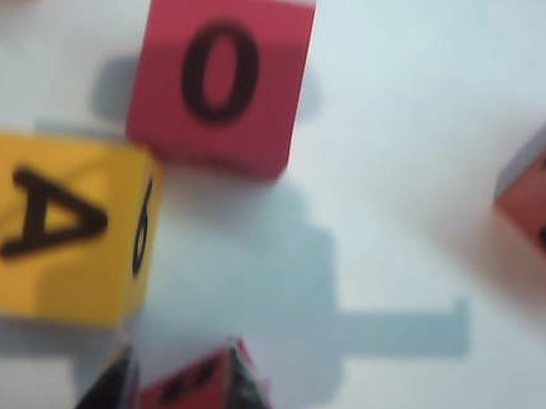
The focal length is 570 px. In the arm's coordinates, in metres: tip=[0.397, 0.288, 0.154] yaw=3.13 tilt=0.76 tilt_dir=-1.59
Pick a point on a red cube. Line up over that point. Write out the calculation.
Red cube: at (213, 400)
Spot straight below the gripper: (209, 305)
Offset right in the picture ≈ 0.004 m
Offset up in the picture ≈ -0.021 m
Picture right, in the arm's axes = (cos(yaw), sin(yaw)) = (cos(3.13), sin(3.13)) = (-1.000, 0.012)
Picture up, in the arm's axes = (-sin(yaw), cos(yaw)) = (-0.012, -1.000)
Move = offset right × picture right + offset up × picture up = 0.004 × (-1.000, 0.012) + (-0.021) × (-0.012, -1.000) = (-0.004, 0.021) m
Target = tip + move = (0.397, 0.288) + (-0.004, 0.021) = (0.393, 0.309) m
Distance to move = √((-0.004)² + 0.021²) = 0.021 m
Lined up already (within 0.02 m)? 0.021 ≥ 0.02, so no
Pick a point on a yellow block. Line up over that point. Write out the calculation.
Yellow block: at (78, 268)
Spot straight below the gripper: (209, 305)
Offset right in the picture ≈ -0.035 m
Offset up in the picture ≈ 0.014 m
Picture right, in the arm's axes = (cos(yaw), sin(yaw)) = (cos(3.13), sin(3.13)) = (-1.000, 0.012)
Picture up, in the arm's axes = (-sin(yaw), cos(yaw)) = (-0.012, -1.000)
Move = offset right × picture right + offset up × picture up = -0.035 × (-1.000, 0.012) + 0.014 × (-0.012, -1.000) = (0.035, -0.014) m
Target = tip + move = (0.397, 0.288) + (0.035, -0.014) = (0.432, 0.274) m
Distance to move = √(0.035² + (-0.014)²) = 0.038 m
Lined up already (within 0.02 m)? 0.038 ≥ 0.02, so no
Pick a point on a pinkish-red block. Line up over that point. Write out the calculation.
Pinkish-red block: at (223, 52)
Spot straight below the gripper: (209, 305)
Offset right in the picture ≈ 0.005 m
Offset up in the picture ≈ 0.079 m
Picture right, in the arm's axes = (cos(yaw), sin(yaw)) = (cos(3.13), sin(3.13)) = (-1.000, 0.012)
Picture up, in the arm's axes = (-sin(yaw), cos(yaw)) = (-0.012, -1.000)
Move = offset right × picture right + offset up × picture up = 0.005 × (-1.000, 0.012) + 0.079 × (-0.012, -1.000) = (-0.006, -0.079) m
Target = tip + move = (0.397, 0.288) + (-0.006, -0.079) = (0.391, 0.209) m
Distance to move = √((-0.006)² + (-0.079)²) = 0.079 m
Lined up already (within 0.02 m)? 0.079 ≥ 0.02, so no
